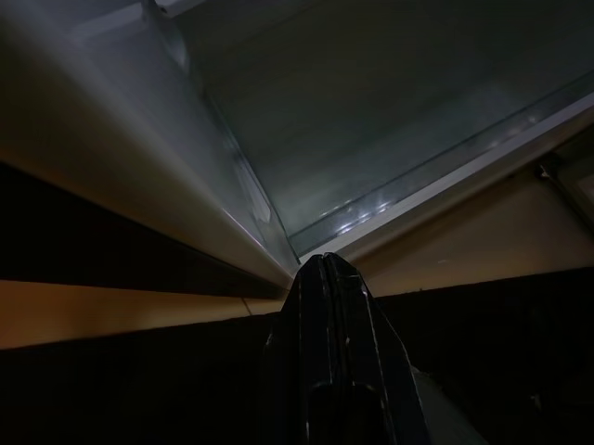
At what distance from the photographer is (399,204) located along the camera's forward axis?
382 mm

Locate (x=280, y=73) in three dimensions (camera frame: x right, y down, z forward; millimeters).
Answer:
(-25, -192, 489)

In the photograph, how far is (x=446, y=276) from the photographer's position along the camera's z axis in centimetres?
62.4

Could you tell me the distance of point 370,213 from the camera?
0.387 metres

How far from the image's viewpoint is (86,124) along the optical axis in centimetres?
7.8

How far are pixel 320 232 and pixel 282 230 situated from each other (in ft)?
0.131

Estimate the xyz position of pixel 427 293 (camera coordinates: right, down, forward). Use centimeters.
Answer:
(20.9, 11.9, 61.8)

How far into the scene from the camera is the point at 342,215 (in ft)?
1.293

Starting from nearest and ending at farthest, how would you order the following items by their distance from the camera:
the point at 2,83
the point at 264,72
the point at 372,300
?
the point at 2,83, the point at 372,300, the point at 264,72

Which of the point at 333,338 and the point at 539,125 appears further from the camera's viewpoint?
the point at 539,125

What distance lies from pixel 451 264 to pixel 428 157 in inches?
11.33

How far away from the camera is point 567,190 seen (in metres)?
0.609

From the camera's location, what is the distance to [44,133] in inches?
2.79

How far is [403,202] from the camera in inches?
15.06

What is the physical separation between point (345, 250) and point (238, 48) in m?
0.280

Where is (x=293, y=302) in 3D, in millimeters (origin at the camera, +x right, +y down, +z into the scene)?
(-1, 18, 84)

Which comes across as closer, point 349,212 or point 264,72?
point 349,212

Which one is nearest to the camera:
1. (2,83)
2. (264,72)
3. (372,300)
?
(2,83)

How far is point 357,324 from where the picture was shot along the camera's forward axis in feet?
0.247

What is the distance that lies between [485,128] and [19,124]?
0.434 meters

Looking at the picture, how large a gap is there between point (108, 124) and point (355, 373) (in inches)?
2.83

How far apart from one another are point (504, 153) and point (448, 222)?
0.886ft

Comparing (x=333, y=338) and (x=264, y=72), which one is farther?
(x=264, y=72)
